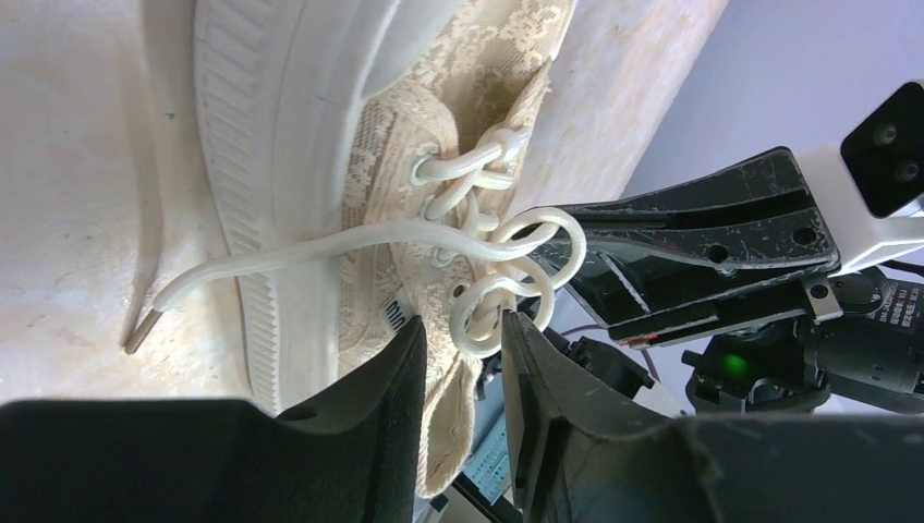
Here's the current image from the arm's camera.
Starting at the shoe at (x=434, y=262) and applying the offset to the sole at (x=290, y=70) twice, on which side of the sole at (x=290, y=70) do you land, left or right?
left
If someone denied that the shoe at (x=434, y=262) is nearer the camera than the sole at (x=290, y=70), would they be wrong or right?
right
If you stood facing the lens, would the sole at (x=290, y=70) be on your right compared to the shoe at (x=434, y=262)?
yes
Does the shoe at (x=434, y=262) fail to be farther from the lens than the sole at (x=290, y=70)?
no
